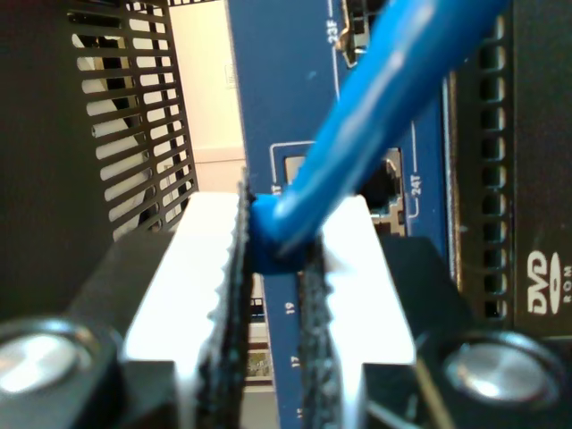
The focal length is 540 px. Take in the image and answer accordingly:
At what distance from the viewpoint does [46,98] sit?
34.1 centimetres

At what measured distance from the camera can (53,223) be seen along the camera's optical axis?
1.126ft

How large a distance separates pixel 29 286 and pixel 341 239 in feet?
0.93

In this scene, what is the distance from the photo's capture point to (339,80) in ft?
0.41

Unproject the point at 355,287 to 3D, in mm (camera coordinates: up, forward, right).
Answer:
(-11, 79, 9)

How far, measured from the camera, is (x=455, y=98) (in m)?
0.11

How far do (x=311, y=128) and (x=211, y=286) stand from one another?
0.199 ft

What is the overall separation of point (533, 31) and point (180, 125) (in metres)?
0.52

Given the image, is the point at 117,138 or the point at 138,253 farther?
the point at 117,138

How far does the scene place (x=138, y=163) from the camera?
471 millimetres

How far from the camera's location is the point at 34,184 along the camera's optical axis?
1.075 feet

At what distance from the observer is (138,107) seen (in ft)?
1.58

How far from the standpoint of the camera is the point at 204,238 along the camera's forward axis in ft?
0.30

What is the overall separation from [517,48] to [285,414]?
0.343ft

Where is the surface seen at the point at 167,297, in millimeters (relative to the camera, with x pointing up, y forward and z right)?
(-12, 76, -17)

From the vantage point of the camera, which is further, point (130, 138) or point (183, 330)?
point (130, 138)

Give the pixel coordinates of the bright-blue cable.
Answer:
(385,99)

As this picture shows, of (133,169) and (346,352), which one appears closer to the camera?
(346,352)

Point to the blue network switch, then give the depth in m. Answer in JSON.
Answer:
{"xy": [295, 80], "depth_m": 0.126}
